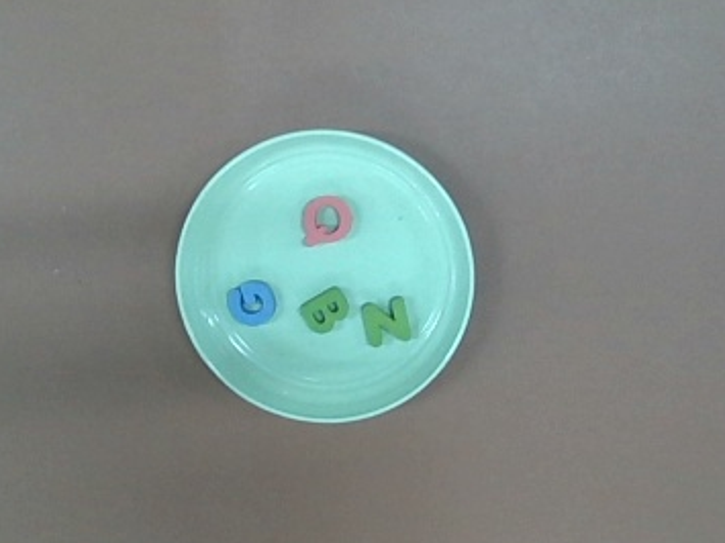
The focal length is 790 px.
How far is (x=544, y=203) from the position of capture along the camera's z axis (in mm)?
532

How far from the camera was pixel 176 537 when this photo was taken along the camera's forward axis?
1.952ft

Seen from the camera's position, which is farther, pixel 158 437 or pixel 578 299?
pixel 158 437

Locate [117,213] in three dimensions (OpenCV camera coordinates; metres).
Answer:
(-0.168, -0.040, 0.548)

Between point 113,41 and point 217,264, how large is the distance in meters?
0.160

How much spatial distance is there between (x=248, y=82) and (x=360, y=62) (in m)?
0.075

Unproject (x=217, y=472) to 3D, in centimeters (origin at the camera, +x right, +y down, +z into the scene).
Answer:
(-10.8, 15.0, 58.2)

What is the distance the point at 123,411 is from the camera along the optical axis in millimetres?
576

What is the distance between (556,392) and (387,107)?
0.762ft

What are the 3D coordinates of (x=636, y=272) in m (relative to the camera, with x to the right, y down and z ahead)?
(0.188, 0.001, 0.539)

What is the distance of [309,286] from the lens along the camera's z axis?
21.58 inches

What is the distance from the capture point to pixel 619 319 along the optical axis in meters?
0.546

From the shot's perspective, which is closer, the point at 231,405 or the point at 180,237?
the point at 180,237

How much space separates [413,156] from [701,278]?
0.215 meters

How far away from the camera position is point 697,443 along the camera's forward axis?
56.1 cm

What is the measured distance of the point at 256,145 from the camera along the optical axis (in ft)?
1.670

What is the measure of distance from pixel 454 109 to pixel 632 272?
0.165 meters

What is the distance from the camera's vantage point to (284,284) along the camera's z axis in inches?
21.59

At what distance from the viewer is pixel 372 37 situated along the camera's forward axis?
51.7 centimetres

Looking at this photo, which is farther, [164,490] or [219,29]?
[164,490]

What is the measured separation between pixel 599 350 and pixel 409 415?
0.466ft
